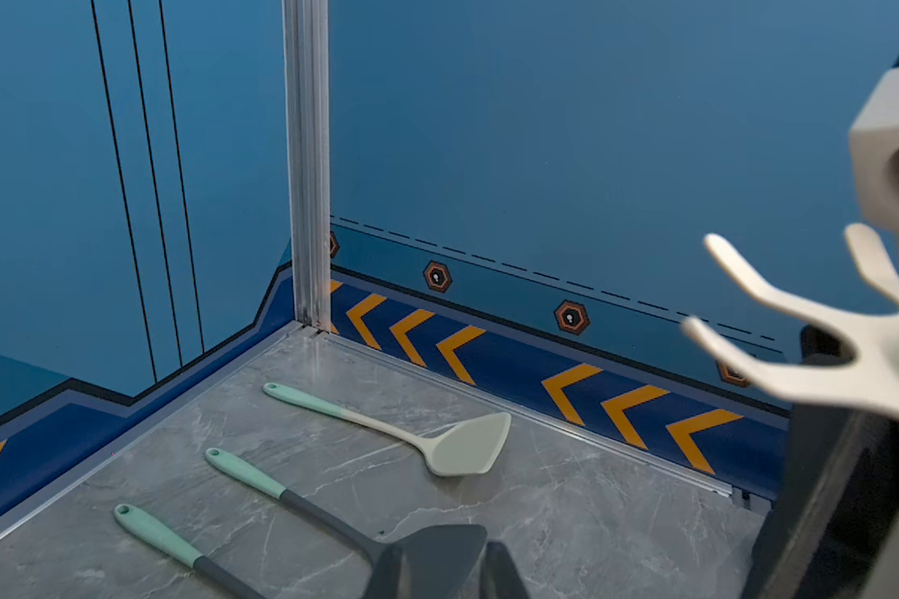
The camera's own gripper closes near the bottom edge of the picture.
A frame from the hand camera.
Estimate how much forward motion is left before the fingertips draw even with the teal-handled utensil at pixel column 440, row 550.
0.258 m.
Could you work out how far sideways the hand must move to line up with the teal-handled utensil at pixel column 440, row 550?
Left: 0.006 m.
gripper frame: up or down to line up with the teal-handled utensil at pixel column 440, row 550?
Down.
